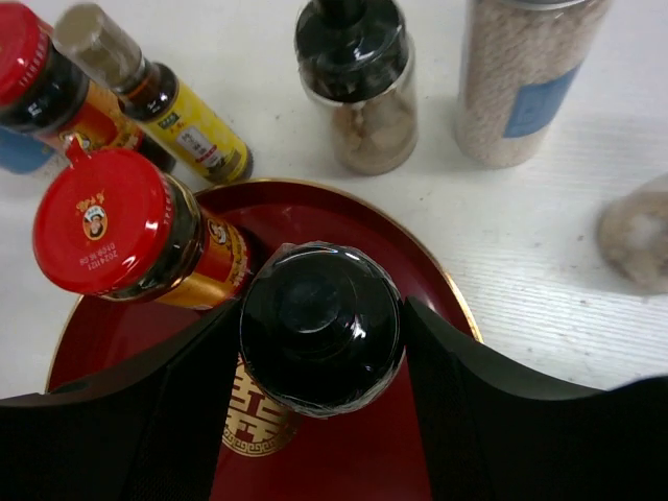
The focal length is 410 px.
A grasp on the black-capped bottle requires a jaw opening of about 5.3 centimetres.
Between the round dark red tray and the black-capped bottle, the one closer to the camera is the black-capped bottle.
